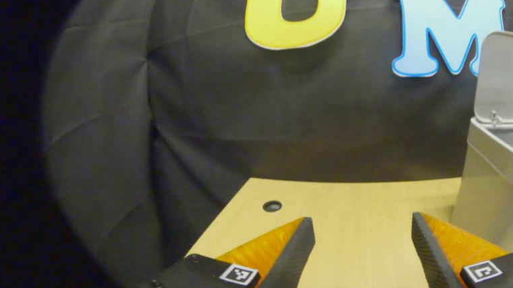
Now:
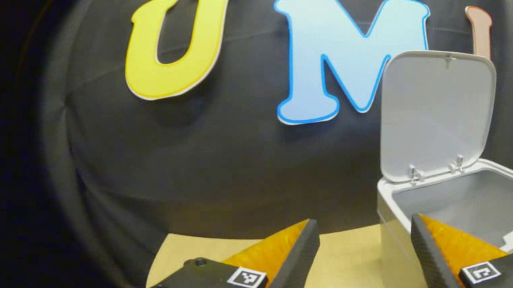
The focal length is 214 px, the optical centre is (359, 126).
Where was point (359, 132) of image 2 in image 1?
[450, 89]
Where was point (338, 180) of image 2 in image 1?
[427, 129]
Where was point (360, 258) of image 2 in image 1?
[431, 204]
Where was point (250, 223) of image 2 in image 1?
[345, 160]
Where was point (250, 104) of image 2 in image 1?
[370, 60]
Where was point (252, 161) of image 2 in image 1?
[364, 105]
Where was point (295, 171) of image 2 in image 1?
[396, 116]
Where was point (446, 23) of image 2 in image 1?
out of view
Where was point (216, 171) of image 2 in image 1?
[330, 111]
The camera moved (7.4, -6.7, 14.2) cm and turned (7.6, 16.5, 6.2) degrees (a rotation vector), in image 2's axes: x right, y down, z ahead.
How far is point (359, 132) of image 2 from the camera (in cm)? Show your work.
Match in image 1: (450, 89)
Lens distortion: too large to triangulate
Depth ~ 49.3 cm
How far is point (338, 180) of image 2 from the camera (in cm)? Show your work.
Match in image 1: (427, 129)
Lens distortion: too large to triangulate
Depth ~ 49.5 cm
